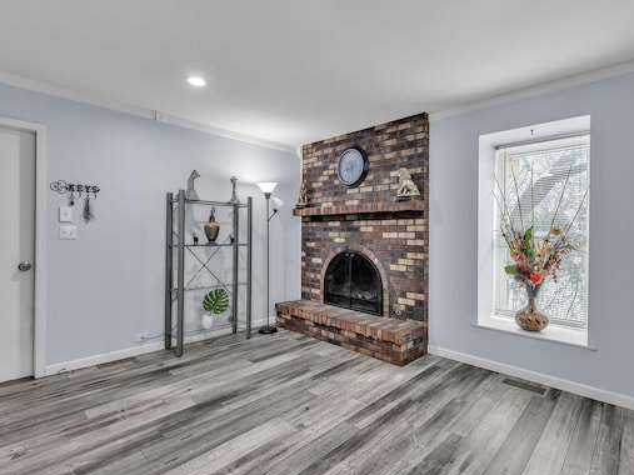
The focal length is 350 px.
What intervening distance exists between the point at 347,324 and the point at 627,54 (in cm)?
303

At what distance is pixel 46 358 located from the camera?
10.3ft

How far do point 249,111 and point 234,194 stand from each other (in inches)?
40.2

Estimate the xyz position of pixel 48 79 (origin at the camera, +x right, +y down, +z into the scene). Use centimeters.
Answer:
(-207, -123, 297)

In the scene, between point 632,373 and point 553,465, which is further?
point 632,373

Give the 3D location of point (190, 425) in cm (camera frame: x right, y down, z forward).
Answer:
(-76, 116, 227)

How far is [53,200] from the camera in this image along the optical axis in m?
3.13

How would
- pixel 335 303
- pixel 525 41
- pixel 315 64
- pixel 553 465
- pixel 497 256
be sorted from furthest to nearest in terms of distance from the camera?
pixel 335 303
pixel 497 256
pixel 315 64
pixel 525 41
pixel 553 465

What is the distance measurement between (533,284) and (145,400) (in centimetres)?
306

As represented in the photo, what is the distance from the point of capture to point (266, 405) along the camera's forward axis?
2488 mm

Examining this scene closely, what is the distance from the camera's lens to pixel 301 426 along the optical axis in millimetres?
2204

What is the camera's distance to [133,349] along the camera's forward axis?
11.7 feet

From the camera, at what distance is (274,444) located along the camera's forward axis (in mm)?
2038

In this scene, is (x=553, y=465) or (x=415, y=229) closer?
(x=553, y=465)

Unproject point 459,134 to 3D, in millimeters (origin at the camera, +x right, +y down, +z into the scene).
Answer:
(1327, -953, 3163)

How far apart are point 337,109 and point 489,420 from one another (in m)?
2.80

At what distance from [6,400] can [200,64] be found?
2.73 meters

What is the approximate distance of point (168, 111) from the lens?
3626 mm

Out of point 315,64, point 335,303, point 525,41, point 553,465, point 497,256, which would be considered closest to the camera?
point 553,465

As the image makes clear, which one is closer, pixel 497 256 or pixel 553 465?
pixel 553 465

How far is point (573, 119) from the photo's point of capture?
2.49m

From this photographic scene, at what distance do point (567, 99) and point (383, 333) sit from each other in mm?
2409

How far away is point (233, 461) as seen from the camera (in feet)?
6.24
